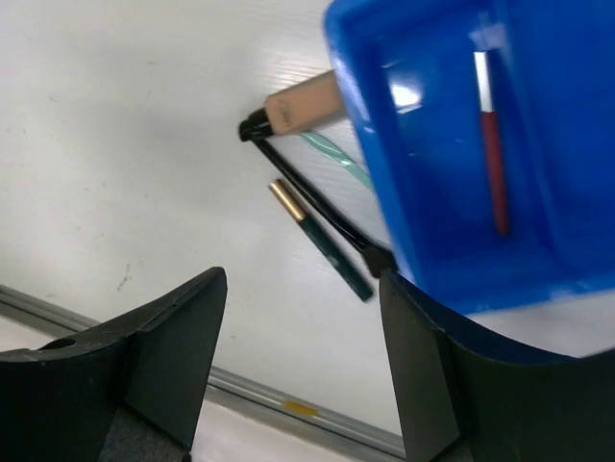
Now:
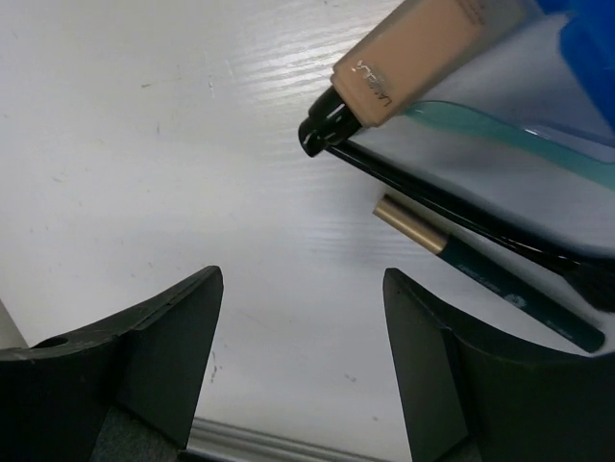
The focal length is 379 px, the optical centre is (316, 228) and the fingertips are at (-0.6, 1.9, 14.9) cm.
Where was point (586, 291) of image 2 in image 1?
[367, 263]
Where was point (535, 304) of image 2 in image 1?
[342, 266]
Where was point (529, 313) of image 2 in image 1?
[338, 271]
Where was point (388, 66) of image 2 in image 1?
[294, 107]
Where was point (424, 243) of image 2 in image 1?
[292, 214]
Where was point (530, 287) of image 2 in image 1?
[341, 255]
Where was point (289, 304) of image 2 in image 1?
[198, 237]
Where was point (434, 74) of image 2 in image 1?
[316, 119]
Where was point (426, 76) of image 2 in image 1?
[309, 117]
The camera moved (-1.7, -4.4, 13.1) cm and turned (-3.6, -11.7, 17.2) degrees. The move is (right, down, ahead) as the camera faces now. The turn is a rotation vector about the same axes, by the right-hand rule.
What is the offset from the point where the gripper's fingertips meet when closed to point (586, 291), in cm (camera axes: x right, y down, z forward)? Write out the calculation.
Same point in image 1: (367, 263)
Lens distortion: small
Without the rotation = (367, 263) rotated by (3.6, 11.7, -17.2) degrees = (453, 211)
Shift in x = 453 − 586 = -133 px
Pixels from centre = 453 − 316 = 137 px
Depth = (focal length × move right − pixels from centre × move ahead) ÷ shift = (379 × (-1.7) − 137 × 13.1) ÷ (-133) = (-644.3 − 1794.7) ÷ (-133) = -2439 ÷ (-133) = 18.3 cm
Right of the camera ≈ 13.3 cm
Down from the camera ≈ 3.1 cm
Offset = (right, down, depth) − fingertips = (13.3, 3.1, 18.3) − (-0.6, 1.9, 14.9) = (13.9, 1.2, 3.4) cm
Between the fingers? no
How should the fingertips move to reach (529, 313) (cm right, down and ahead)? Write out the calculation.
Same point in image 1: (338, 271)
Lens distortion: small
Without the rotation = (338, 271) rotated by (3.6, 11.7, -17.2) degrees = (425, 228)
Shift in x = 425 − 529 = -104 px
Pixels from centre = 425 − 316 = 109 px
Depth = (focal length × move right − pixels from centre × move ahead) ÷ shift = (379 × (-1.7) − 109 × 13.1) ÷ (-104) = (-644.3 − 1427.9) ÷ (-104) = -2072.2 ÷ (-104) = 19.9 cm
Right of the camera ≈ 11.4 cm
Down from the camera ≈ 4.5 cm
Offset = (right, down, depth) − fingertips = (11.4, 4.5, 19.9) − (-0.6, 1.9, 14.9) = (12.0, 2.6, 5.0) cm
Between the fingers? no
